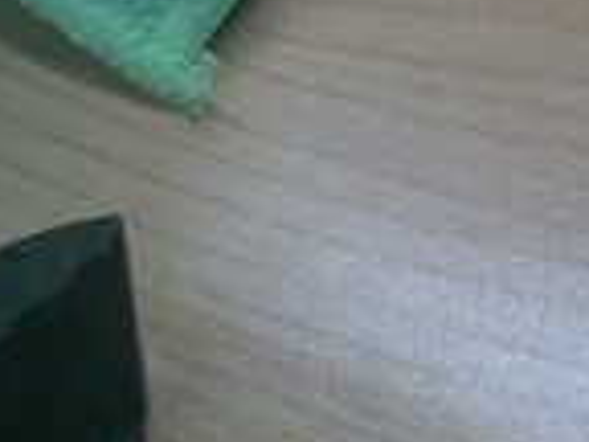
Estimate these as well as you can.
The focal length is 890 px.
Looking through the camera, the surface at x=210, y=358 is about 0.106 metres away.
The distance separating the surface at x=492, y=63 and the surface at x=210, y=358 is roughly 0.051 metres.
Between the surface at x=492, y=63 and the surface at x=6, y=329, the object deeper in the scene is the surface at x=492, y=63.
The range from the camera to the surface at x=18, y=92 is 0.126 metres.
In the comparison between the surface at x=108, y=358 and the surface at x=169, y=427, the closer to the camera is the surface at x=108, y=358.
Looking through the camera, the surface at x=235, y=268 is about 0.110 metres away.
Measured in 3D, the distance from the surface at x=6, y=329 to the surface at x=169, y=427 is 0.037 metres.
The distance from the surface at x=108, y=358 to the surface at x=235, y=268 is 0.030 metres.
